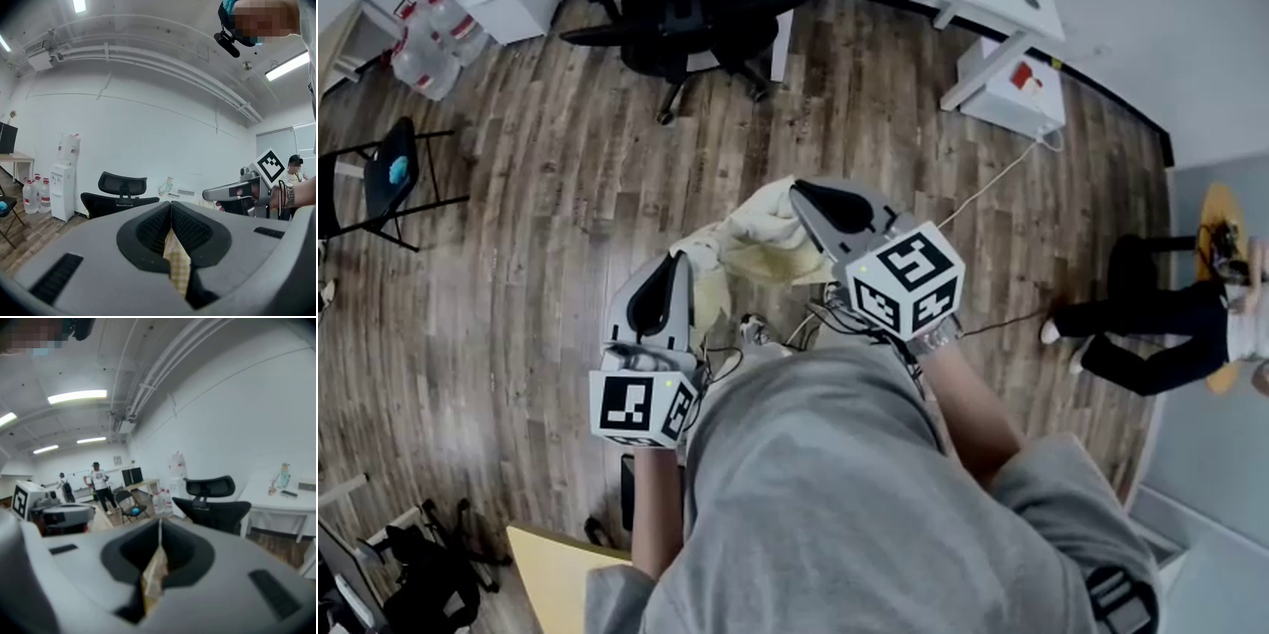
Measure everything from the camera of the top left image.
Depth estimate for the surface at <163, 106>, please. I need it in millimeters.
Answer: Roughly 1613 millimeters.
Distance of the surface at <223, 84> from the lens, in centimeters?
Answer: It's 118.4 centimeters away.
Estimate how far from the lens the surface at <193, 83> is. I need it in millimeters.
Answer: The camera is 1377 millimeters from the surface at <193, 83>.
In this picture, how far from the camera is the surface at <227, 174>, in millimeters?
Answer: Somewhere near 1810 millimeters.
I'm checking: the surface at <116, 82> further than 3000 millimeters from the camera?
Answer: No
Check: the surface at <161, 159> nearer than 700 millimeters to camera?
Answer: No
